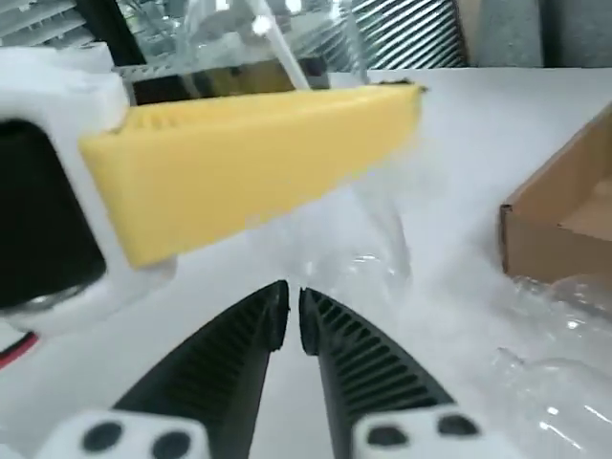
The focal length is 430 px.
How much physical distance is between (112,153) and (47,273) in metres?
0.03

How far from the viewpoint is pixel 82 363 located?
0.984 feet

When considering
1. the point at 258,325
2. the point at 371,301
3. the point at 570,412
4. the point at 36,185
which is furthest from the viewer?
the point at 371,301

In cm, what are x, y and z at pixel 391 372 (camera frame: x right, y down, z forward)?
(1.7, 3.1, 9.3)

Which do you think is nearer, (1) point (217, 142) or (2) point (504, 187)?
(1) point (217, 142)

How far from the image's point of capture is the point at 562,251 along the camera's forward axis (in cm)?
22.0

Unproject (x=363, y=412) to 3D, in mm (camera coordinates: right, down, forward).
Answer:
(10, 35, 83)

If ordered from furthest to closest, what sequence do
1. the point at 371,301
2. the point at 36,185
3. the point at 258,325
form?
the point at 371,301 > the point at 258,325 > the point at 36,185

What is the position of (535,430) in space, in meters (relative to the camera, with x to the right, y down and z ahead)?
(0.097, 0.088, 0.189)

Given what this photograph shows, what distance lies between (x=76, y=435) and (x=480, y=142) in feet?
1.21

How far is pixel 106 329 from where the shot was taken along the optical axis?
0.32m

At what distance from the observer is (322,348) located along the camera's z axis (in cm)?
11.1

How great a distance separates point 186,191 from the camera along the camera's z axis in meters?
0.08

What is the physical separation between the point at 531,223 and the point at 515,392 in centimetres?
8.6

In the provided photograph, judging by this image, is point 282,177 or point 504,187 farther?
point 504,187

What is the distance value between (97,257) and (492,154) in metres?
0.34

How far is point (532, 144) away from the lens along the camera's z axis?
0.35 metres

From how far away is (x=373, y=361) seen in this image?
0.323ft

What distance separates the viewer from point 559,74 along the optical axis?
418mm

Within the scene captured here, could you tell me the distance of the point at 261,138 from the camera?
83 mm

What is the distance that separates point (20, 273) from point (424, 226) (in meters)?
0.26

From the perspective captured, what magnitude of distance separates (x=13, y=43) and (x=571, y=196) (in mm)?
698
